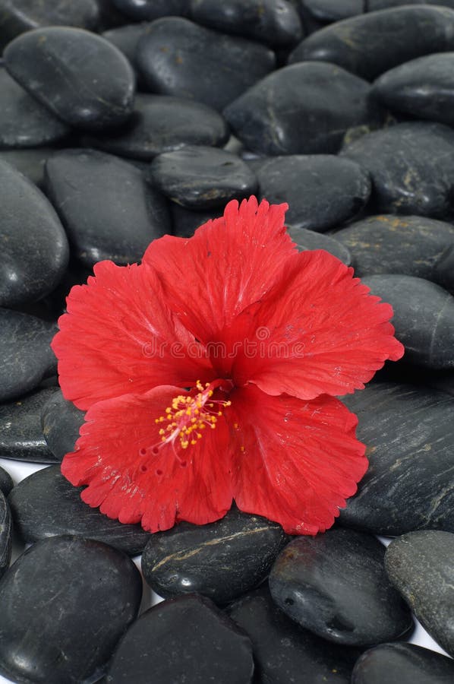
Tell me the distance from the camera to the red petal @ 149,471.
34.8 centimeters

How far does the camera sit from the flower center @ 190,416?
33.9 centimeters

Estimate depth: the red hibiscus flower @ 219,377.
36.5 centimeters

Roughly how far is the flower center @ 190,416 from the red hibiscus flower @ 219,377 in the actual scene?
2.9 centimeters

The spot at 104,239 to the red petal @ 149,471, how far?
13.1 centimeters

